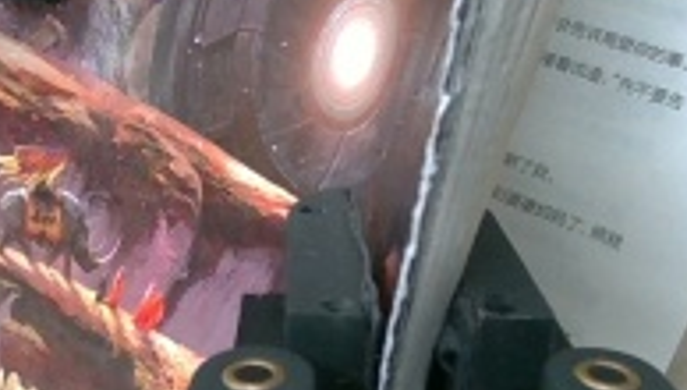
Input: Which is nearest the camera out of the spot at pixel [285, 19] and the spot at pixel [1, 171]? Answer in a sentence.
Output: In the depth comparison of the spot at pixel [285, 19] and the spot at pixel [1, 171], the closer one is the spot at pixel [285, 19].
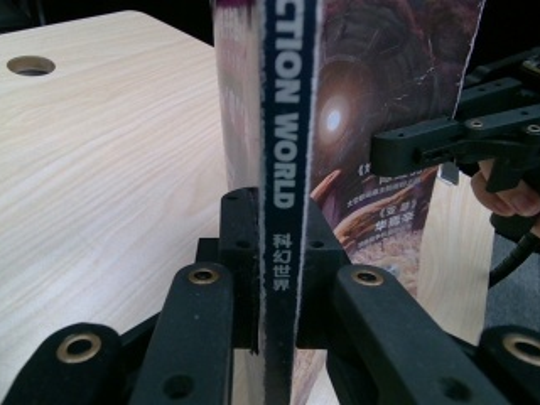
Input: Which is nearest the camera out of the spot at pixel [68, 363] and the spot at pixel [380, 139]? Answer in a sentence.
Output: In the depth comparison of the spot at pixel [68, 363] and the spot at pixel [380, 139], the closer one is the spot at pixel [68, 363].
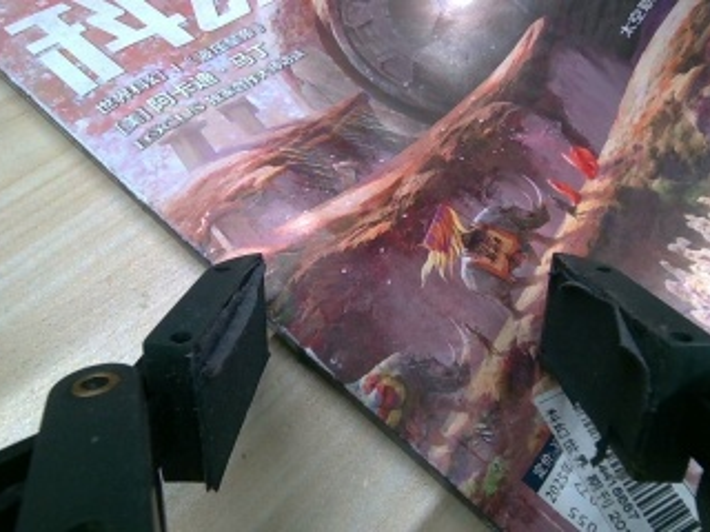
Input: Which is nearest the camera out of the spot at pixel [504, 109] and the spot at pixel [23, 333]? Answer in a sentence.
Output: In the depth comparison of the spot at pixel [504, 109] and the spot at pixel [23, 333], the closer one is the spot at pixel [23, 333].
